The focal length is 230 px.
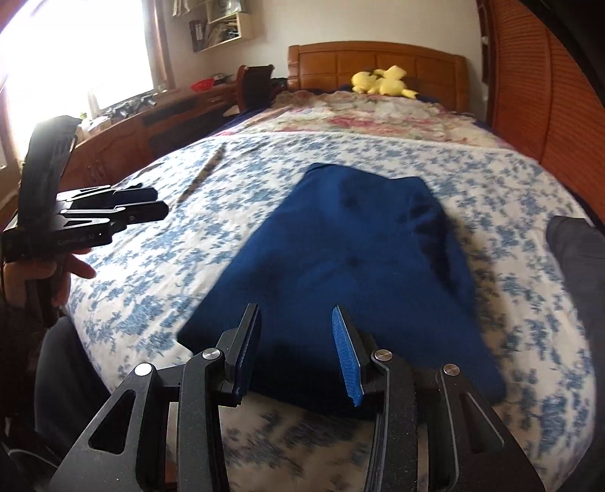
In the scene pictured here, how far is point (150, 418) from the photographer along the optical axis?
0.152ft

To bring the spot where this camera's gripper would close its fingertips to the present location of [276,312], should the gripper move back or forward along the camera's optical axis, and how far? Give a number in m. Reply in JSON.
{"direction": "forward", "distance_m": 0.034}

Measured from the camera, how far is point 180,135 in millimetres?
1336

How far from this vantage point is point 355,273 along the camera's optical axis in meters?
0.190

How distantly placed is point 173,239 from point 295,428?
1.103 feet

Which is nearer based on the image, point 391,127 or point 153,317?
point 153,317

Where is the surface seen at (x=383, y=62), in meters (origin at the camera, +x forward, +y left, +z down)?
(1.263, -0.676, -1.451)

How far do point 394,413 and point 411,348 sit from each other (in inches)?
3.66

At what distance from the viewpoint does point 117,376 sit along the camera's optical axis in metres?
0.165

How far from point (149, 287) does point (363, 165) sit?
50.0 centimetres

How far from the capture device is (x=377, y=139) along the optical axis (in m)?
0.665

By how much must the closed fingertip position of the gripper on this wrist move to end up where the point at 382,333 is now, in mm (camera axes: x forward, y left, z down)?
(11, -56, 18)

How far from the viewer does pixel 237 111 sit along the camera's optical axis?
153.6cm

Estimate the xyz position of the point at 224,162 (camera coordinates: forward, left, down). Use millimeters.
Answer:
(620, 207, -255)

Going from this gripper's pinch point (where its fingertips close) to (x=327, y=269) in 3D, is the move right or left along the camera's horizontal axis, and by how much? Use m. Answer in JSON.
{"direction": "right", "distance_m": 0.026}

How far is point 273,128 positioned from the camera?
895mm

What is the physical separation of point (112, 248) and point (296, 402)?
42.4cm

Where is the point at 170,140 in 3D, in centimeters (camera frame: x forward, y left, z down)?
(127.3, 84.4, -74.2)

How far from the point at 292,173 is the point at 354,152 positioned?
0.690 feet

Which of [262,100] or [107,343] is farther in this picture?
[262,100]

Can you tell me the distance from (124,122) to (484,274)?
159.0cm

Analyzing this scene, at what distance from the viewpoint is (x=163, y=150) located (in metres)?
1.253

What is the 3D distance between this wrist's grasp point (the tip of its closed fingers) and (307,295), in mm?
47

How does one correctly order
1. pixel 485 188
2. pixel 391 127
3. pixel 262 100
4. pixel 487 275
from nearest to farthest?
1. pixel 487 275
2. pixel 485 188
3. pixel 391 127
4. pixel 262 100

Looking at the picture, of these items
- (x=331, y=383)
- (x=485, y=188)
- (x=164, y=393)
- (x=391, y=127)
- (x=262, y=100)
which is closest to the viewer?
(x=164, y=393)

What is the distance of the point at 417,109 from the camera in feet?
3.621

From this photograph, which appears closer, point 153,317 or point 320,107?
point 153,317
